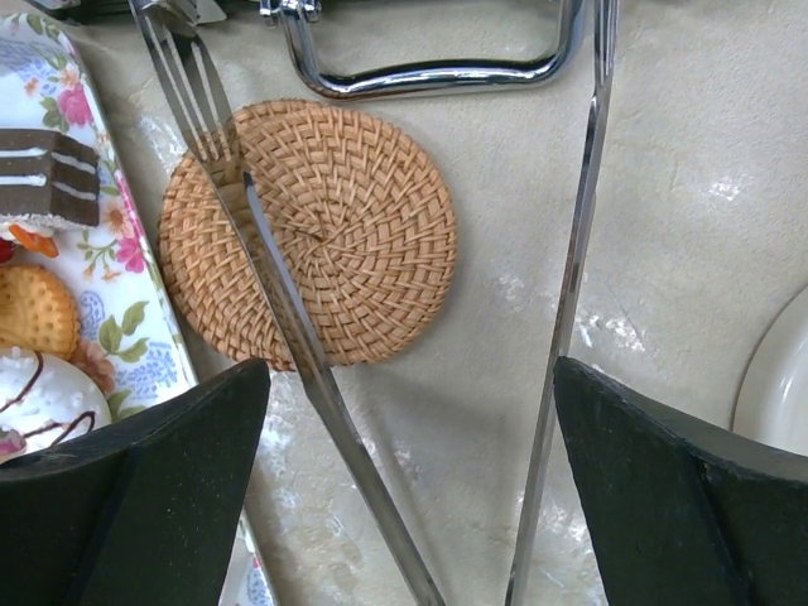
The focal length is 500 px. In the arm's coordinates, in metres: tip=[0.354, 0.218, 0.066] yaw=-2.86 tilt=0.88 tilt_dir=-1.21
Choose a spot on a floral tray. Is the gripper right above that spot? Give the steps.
Floral tray: pixel (133, 352)
Spot straight below the gripper: (423, 356)
Offset right in the picture ≈ -0.120 m
Offset up in the picture ≈ 0.001 m
Picture right, in the arm's axes = (cos(yaw), sin(yaw)) = (cos(-2.86), sin(-2.86)) = (-0.961, -0.278)
Picture up, in the arm's axes = (-sin(yaw), cos(yaw)) = (0.278, -0.961)
Move = offset right × picture right + offset up × picture up = -0.120 × (-0.961, -0.278) + 0.001 × (0.278, -0.961) = (0.116, 0.032) m
New position = tip + move = (0.354, 0.218) + (0.116, 0.032) = (0.470, 0.250) m
Distance to move = √(0.116² + 0.032²) = 0.120 m
Lined up (within 0.02 m)? 0.120 ≥ 0.02, so no
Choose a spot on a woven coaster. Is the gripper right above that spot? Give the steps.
Woven coaster: pixel (357, 205)
Spot straight below the gripper: (423, 356)
Offset right in the picture ≈ -0.023 m
Offset up in the picture ≈ 0.058 m
Picture right, in the arm's axes = (cos(yaw), sin(yaw)) = (cos(-2.86), sin(-2.86)) = (-0.961, -0.278)
Picture up, in the arm's axes = (-sin(yaw), cos(yaw)) = (0.278, -0.961)
Move = offset right × picture right + offset up × picture up = -0.023 × (-0.961, -0.278) + 0.058 × (0.278, -0.961) = (0.038, -0.049) m
New position = tip + move = (0.354, 0.218) + (0.038, -0.049) = (0.392, 0.169) m
Distance to move = √(0.038² + (-0.049)²) = 0.062 m
Lined up (within 0.02 m)? 0.062 ≥ 0.02, so no
